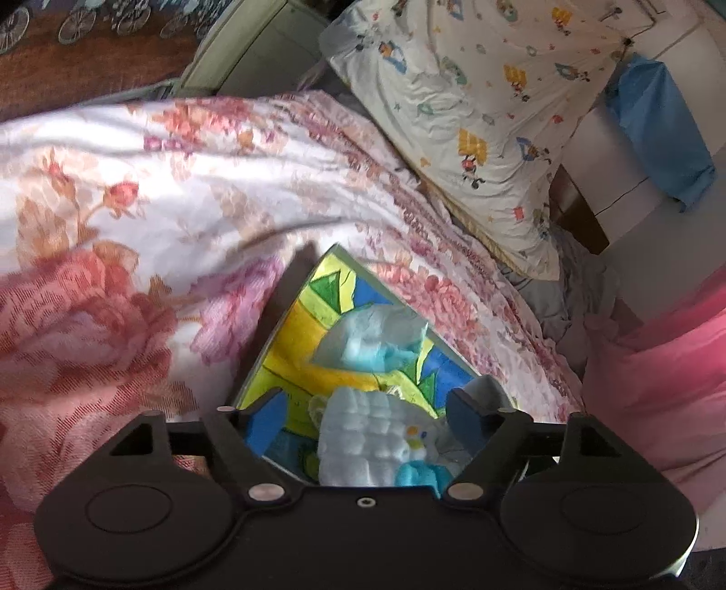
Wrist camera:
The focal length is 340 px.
A straight line from the box at column 291, row 336 to the spot at pixel column 280, row 489 would be 23.0 cm long.
In this image, the depth of the spot at pixel column 404, row 96 is roughly 81.4 cm.
From the lens, the box at column 291, row 336 is about 28.5 cm away.
When the spot at pixel column 457, row 370 and the spot at pixel column 608, row 438 are compared by distance to the camera, the closer is the spot at pixel column 608, row 438.
